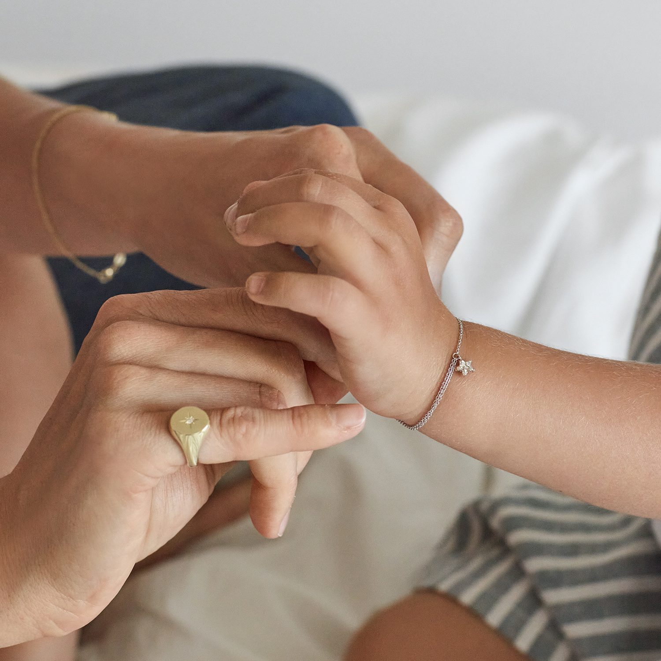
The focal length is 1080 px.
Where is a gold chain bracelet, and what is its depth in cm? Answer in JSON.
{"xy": [43, 209], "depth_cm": 48.3}
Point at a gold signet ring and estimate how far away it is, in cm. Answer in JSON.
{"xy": [190, 431], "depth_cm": 33.1}
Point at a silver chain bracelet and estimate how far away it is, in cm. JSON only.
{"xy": [446, 380], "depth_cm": 37.9}
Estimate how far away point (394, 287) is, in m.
0.355
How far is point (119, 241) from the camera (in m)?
0.473
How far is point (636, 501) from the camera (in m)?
0.402
